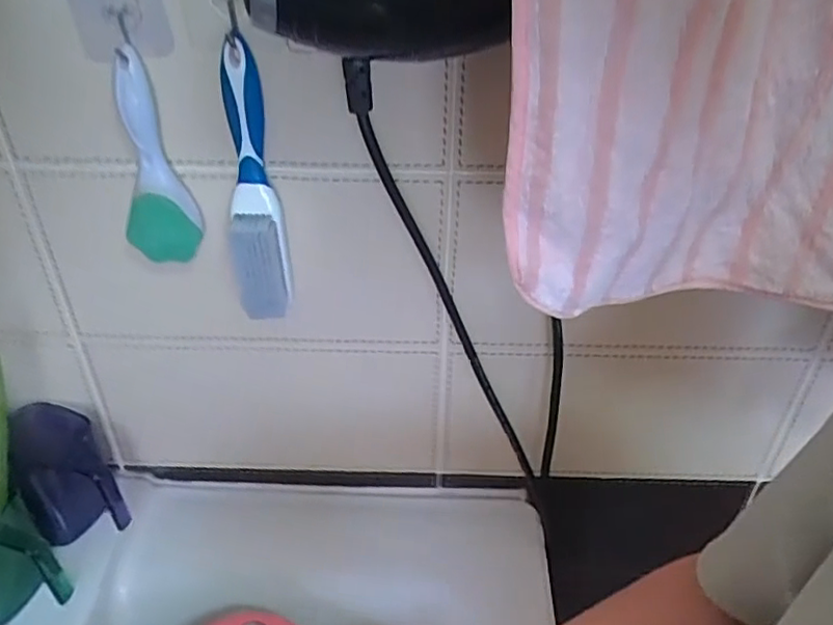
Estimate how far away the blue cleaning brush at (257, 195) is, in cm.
43.3
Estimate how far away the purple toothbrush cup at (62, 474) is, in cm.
56.4
